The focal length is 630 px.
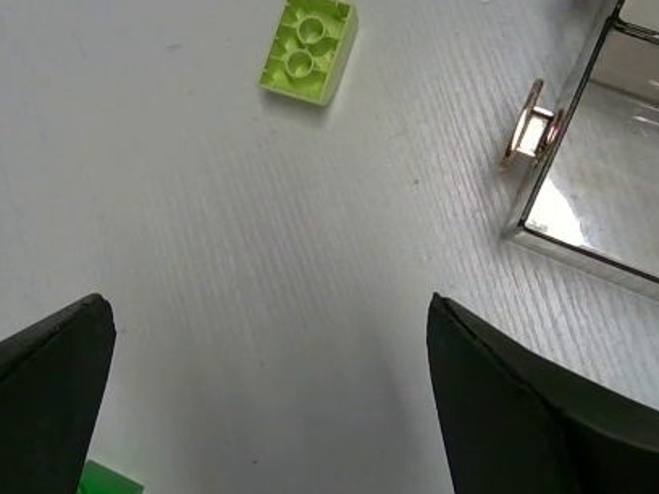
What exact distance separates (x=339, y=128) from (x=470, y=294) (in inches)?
3.85

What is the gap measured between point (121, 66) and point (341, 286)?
160 millimetres

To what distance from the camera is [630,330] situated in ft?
0.90

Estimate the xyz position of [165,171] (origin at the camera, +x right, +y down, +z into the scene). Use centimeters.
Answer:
(-8.2, -3.8, 31.3)

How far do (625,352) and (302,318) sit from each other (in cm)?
14.1

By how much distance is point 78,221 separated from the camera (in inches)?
12.54

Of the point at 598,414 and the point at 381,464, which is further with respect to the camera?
the point at 381,464

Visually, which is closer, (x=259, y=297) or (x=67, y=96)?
(x=259, y=297)

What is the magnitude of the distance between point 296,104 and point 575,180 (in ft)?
0.43

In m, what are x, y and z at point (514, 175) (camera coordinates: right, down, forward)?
(0.082, -0.032, 0.287)

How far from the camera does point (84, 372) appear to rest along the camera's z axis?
128 mm

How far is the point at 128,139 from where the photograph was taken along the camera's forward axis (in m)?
0.32

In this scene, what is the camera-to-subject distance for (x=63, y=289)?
31.8 centimetres

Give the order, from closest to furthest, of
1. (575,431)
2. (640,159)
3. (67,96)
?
1. (575,431)
2. (640,159)
3. (67,96)

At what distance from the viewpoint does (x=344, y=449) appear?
0.953ft

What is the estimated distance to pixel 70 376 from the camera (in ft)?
0.39

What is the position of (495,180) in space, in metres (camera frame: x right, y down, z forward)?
(0.074, -0.030, 0.288)

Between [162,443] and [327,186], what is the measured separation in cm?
14.8

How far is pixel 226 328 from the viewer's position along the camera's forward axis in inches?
11.92

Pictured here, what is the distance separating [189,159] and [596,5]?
201 mm

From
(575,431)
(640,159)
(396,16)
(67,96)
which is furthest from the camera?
(67,96)

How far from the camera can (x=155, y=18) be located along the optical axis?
12.54 inches
